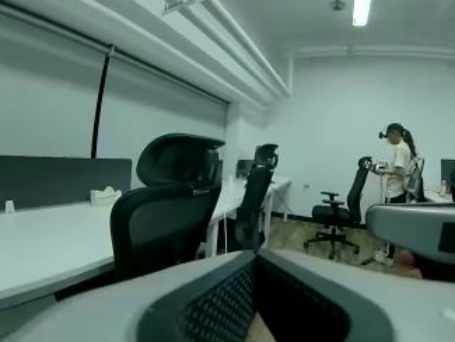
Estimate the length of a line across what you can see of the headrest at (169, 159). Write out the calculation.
True span ~ 22.4 cm
Endpoints: (139, 159), (217, 161)
Span in pixels = sqrt((217 - 139)**2 + (161 - 159)**2) = 78 px
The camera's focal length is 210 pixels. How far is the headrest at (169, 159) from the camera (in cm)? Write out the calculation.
Distance = focal length * true span / span in pixels = 210 * 22.4 / 78 = 60.3 cm
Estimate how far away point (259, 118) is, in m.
3.30
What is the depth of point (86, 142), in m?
1.20
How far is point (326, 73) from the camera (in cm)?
311.1
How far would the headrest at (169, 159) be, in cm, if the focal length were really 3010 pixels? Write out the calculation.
Distance = focal length * true span / span in pixels = 3010 * 22.4 / 78 = 864.4 cm
